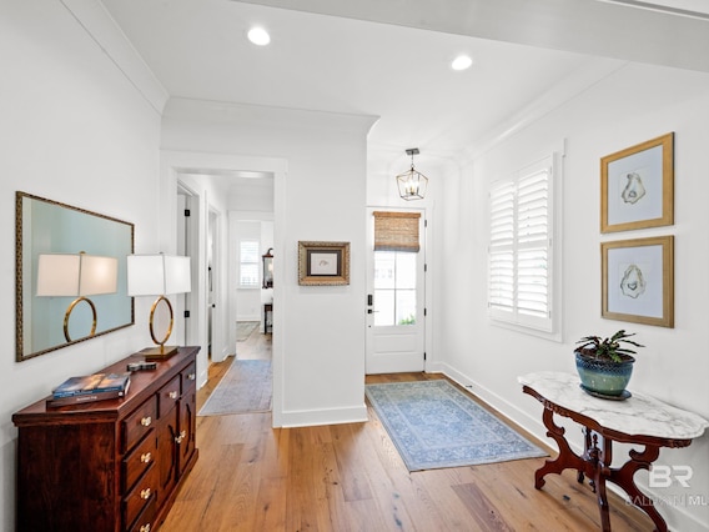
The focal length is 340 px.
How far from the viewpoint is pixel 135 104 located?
7.74 ft

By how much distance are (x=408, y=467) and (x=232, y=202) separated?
438cm

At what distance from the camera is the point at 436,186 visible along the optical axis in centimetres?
454

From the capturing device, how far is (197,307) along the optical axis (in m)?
3.64

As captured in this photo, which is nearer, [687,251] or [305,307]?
[687,251]

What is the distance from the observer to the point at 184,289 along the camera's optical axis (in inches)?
86.5

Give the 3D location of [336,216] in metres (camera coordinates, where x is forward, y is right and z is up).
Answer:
(3.10, -0.17, 0.45)

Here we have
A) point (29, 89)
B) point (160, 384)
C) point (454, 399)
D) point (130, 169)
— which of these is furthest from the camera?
point (454, 399)

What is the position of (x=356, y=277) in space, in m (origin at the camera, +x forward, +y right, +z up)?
(3.14, 0.02, -0.11)

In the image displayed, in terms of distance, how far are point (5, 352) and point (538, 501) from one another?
9.17 feet

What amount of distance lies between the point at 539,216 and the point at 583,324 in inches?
36.2

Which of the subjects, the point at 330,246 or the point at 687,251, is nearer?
the point at 687,251

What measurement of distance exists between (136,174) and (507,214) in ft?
10.3

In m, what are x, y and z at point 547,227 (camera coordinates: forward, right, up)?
(2.75, 1.55, 0.31)

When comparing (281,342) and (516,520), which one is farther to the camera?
(281,342)

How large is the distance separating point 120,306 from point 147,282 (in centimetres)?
35

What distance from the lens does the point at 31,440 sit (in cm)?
131

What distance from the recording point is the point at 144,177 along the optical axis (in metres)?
2.52

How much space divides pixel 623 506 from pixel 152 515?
2.65 m

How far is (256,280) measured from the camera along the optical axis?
334 inches

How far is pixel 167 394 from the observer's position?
76.1 inches

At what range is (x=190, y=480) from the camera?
2.23m

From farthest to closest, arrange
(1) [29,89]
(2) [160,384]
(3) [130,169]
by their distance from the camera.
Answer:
1. (3) [130,169]
2. (2) [160,384]
3. (1) [29,89]
